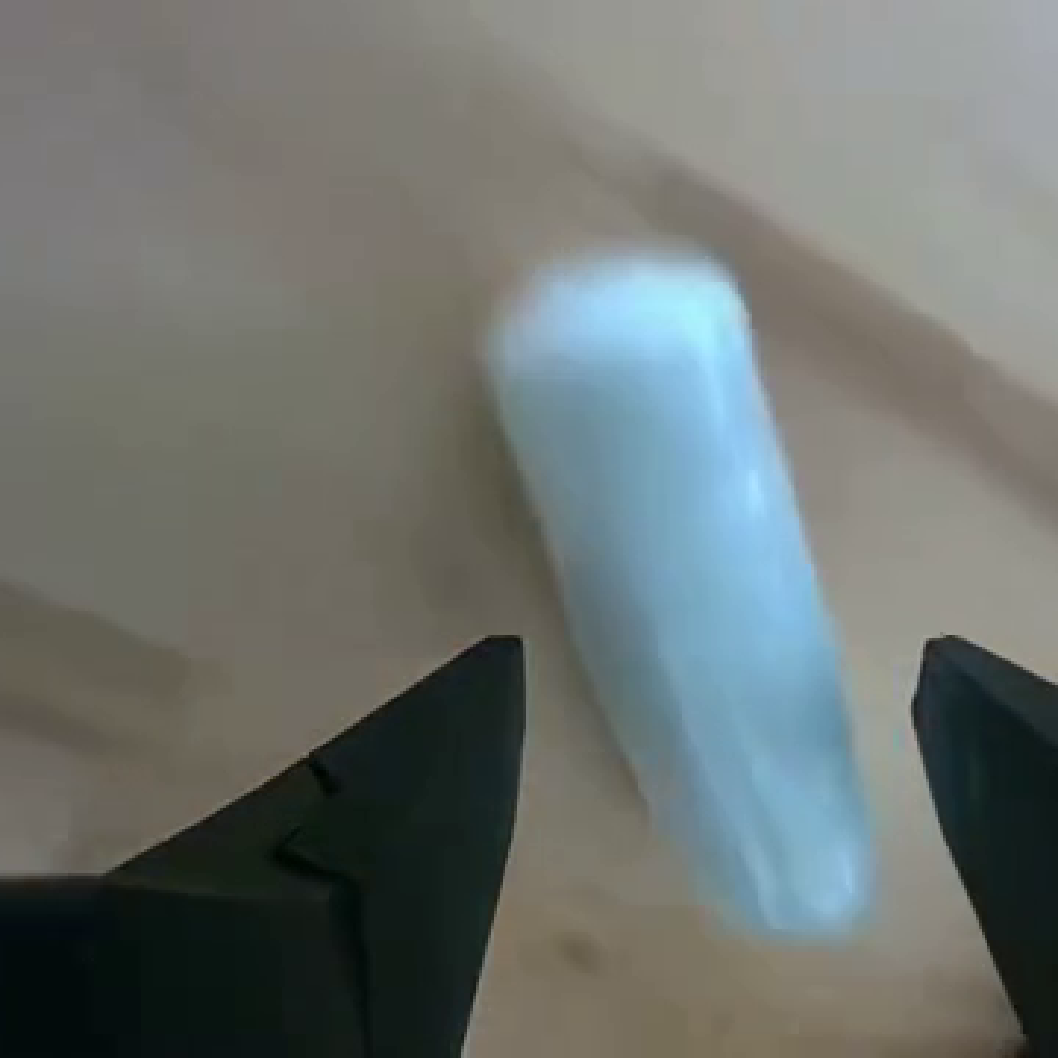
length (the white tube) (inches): 3
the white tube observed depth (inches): 4
